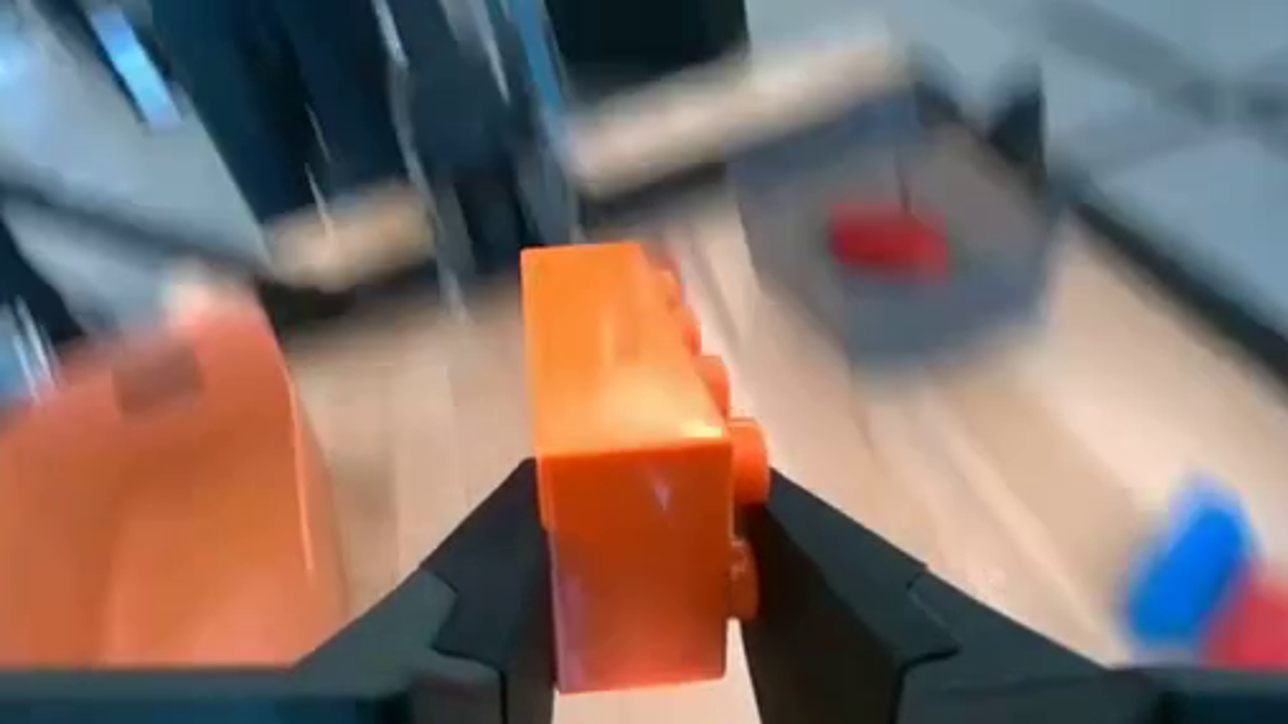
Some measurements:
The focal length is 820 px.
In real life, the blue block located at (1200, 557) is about 7 centimeters long.
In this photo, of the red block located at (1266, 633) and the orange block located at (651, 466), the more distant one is the red block.
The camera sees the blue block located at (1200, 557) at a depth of 33 centimeters.
